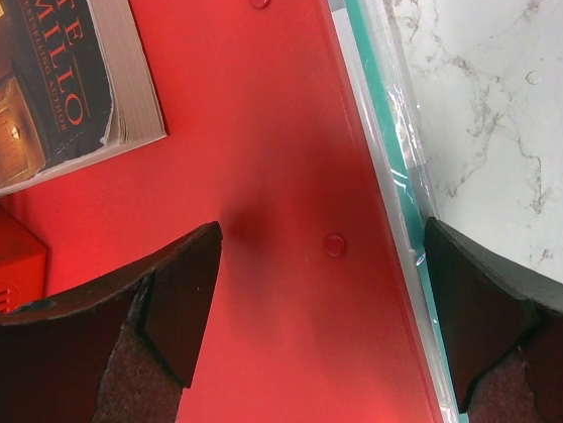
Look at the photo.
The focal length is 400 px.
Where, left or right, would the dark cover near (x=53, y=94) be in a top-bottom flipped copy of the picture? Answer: Left
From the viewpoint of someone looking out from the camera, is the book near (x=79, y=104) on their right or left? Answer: Left
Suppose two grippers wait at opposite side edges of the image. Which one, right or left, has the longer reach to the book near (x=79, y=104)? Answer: Right
